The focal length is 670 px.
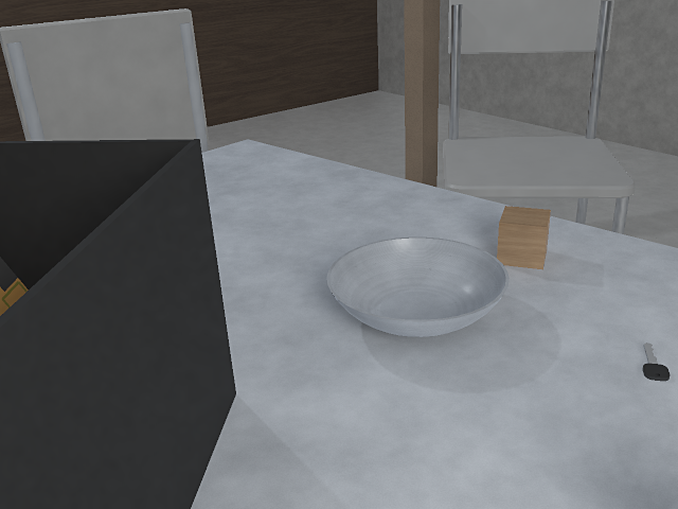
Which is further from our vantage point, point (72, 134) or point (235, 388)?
point (72, 134)

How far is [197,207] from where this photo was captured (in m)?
0.466

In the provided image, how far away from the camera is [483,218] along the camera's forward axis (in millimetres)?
875

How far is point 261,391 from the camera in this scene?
566 millimetres

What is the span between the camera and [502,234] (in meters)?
0.737

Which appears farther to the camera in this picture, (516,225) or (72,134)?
(72,134)

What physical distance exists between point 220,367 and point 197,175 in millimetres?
153

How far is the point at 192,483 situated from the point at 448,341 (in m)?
0.269

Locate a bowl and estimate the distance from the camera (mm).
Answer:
(417, 284), 710 mm

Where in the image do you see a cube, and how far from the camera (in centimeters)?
(523,237), 72.9 centimeters

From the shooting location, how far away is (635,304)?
66.0 cm

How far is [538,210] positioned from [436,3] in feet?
4.405

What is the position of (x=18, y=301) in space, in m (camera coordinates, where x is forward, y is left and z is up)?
(0.267, 0.126, -0.019)

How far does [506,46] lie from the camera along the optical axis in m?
1.767

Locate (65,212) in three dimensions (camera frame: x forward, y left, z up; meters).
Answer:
(0.502, 0.203, 0.031)

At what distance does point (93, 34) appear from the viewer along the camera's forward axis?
1.477 metres

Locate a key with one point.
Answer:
(654, 367)

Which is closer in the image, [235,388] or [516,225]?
[235,388]

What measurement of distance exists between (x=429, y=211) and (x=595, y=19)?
43.87 inches

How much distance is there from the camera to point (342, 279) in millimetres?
678
